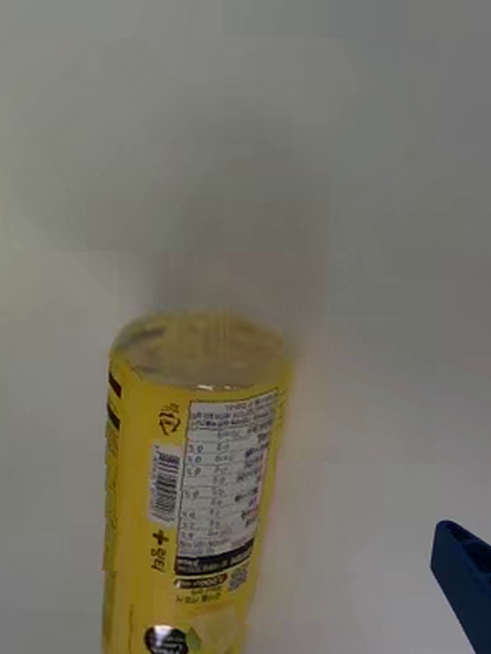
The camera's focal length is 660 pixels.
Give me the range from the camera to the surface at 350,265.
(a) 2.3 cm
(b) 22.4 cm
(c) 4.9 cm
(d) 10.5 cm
b
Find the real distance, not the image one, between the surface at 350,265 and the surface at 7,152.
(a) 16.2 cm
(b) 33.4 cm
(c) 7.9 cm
a
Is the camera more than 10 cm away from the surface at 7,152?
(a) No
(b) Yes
b
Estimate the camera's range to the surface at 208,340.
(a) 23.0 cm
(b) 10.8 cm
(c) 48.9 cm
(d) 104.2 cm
a
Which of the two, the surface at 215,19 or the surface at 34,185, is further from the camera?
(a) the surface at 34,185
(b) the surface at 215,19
a
